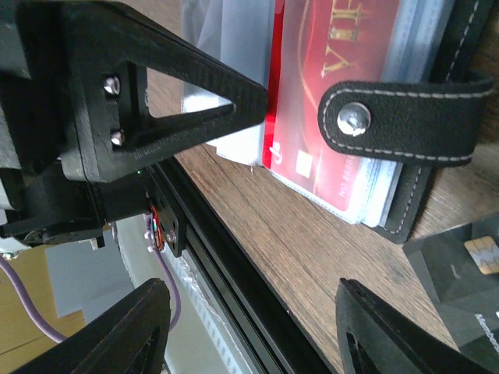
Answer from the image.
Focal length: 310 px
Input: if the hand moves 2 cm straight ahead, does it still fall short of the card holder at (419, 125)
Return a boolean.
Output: false
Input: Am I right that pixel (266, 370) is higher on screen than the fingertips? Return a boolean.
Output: false
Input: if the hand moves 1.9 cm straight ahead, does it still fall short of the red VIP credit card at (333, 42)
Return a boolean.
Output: true
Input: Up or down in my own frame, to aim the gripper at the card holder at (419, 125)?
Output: up
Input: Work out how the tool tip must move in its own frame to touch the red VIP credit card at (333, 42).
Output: 2.8 cm right, then 7.3 cm up, then 4.6 cm forward
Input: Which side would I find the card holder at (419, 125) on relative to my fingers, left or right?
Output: right
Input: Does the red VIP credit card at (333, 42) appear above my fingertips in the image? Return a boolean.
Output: true
